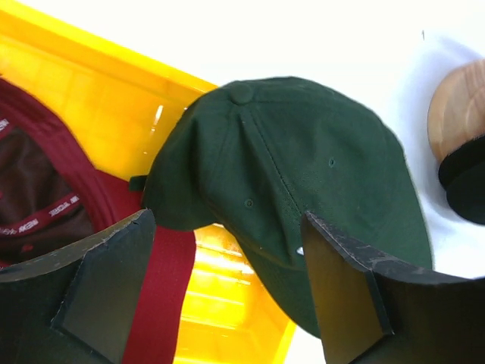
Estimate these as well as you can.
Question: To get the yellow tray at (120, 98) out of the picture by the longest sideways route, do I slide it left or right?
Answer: right

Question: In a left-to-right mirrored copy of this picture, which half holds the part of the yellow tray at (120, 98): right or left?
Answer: right

